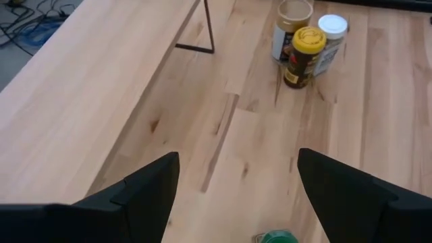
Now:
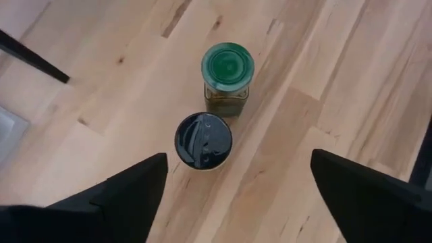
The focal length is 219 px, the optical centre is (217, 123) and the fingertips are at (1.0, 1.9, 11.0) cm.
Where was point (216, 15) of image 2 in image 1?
[242, 162]
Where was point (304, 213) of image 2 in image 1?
out of view
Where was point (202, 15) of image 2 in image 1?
[231, 165]
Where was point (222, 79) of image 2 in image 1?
out of view
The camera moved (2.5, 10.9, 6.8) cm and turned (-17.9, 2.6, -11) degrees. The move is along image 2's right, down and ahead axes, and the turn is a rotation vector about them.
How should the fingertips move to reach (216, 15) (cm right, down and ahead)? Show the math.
Same point in image 1: (242, 162)
Lens distortion: small
With the camera's turn undone = (242, 162) rotated by (17.9, -2.6, 11) degrees = (231, 96)
Shift in y = 96 − 15 = 81 px
Pixels from centre = 96 − 123 = -27 px
Depth = (focal length × move down − pixels from centre × move ahead) ÷ shift = (219 × 10.9 − (-27) × 6.8) ÷ 81 = (2387.1 − (-183.6)) ÷ 81 = 2570.7 ÷ 81 = 31.7 cm
Right of the camera ≈ -0.2 cm
Down from the camera ≈ -15.8 cm
From the fingertips = (right, down, depth) − fingertips = (-0.2, -15.8, 31.7) − (1.0, 1.9, 11.0) = (-1.2, -17.7, 20.7) cm
Between the fingers? no
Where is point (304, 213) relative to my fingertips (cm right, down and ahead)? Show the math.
Same point in image 1: out of view, so can't triangulate
Depth ≈ 26.6 cm
Right of the camera = (x − centre x) × depth ÷ focal length = (304 − 217) × 26.6 ÷ 219 = 10.6 cm
Down from the camera = (y − centre y) × depth ÷ focal length = (213 − 123) × 26.6 ÷ 219 = 10.9 cm
From the fingertips = (right, down, depth) − fingertips = (10.6, 10.9, 26.6) − (1.0, 1.9, 11.0) = (9.6, 9.0, 15.6) cm
Between the fingers? no
